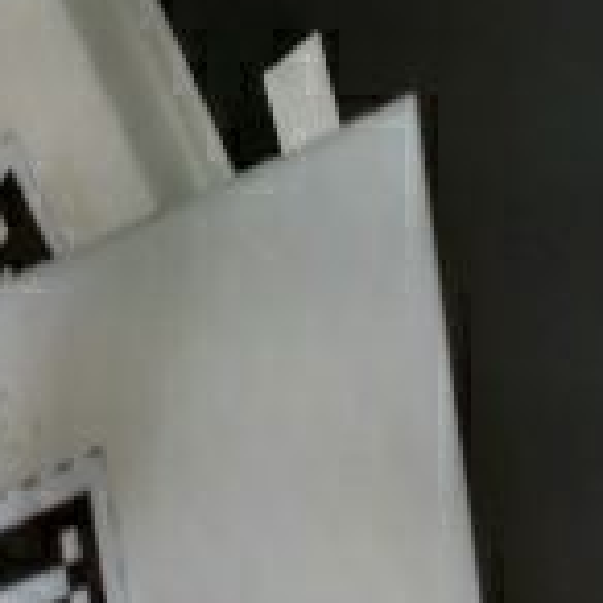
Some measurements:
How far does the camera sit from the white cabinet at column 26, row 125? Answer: 12.0 centimetres.
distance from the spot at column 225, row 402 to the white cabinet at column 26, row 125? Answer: Around 5.8 centimetres, point to point.
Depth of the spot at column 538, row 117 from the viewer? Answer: Around 25.5 centimetres.
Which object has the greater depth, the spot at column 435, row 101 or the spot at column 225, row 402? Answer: The spot at column 435, row 101, it's more distant.
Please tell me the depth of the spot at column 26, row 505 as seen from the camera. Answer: Somewhere near 8.8 centimetres.
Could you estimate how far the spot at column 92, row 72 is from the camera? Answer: Around 12.1 centimetres.
